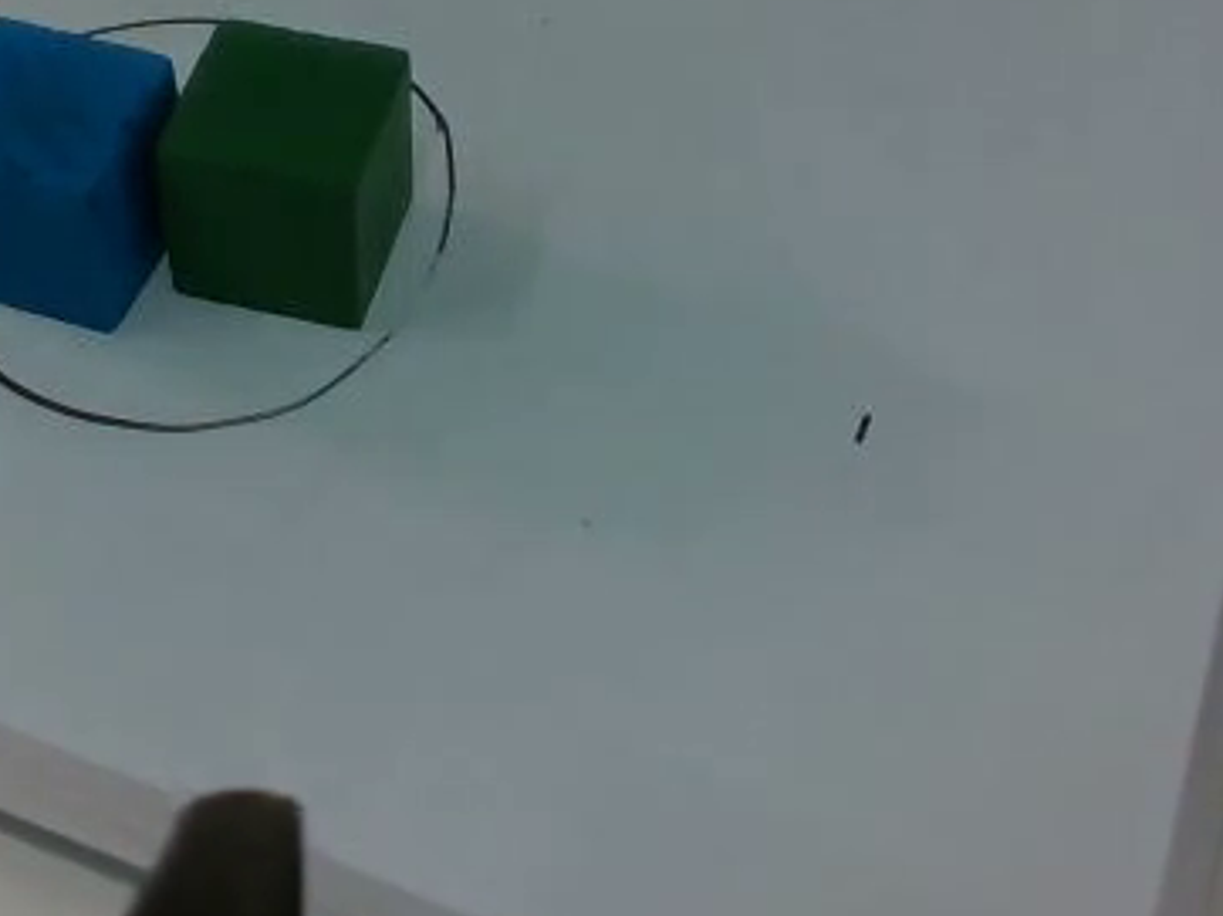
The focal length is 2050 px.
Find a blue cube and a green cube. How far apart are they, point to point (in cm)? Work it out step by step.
Blue cube: pixel (32, 153), depth: about 47.1 cm
Green cube: pixel (285, 140), depth: about 46.9 cm
Offset in the image plane: about 5.8 cm
Depth offset = 47.1 - 46.9 = 0.2 cm
Total distance = sqrt(offset in the image plane^2 + depth offset^2) = sqrt(5.8^2 + 0.2^2) = 5.8 cm
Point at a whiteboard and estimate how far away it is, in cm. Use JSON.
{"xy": [744, 630], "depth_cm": 44.1}
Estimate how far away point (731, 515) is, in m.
0.461
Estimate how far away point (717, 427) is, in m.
0.477
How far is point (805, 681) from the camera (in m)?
0.432
